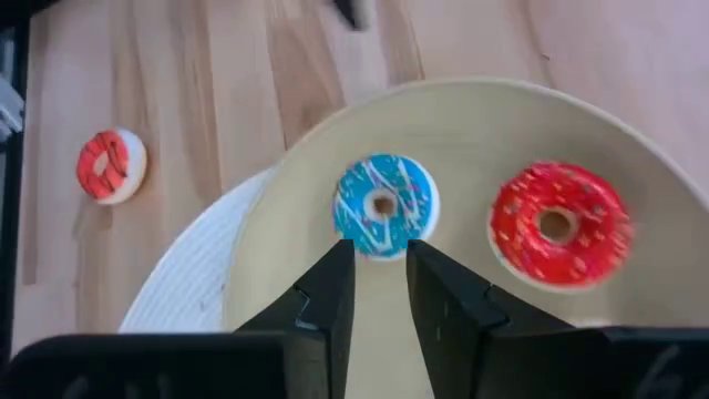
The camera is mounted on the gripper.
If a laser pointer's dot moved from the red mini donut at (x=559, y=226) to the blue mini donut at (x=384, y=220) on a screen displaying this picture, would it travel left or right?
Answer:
Left
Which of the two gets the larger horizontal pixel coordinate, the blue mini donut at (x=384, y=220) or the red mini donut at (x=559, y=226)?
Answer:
The red mini donut
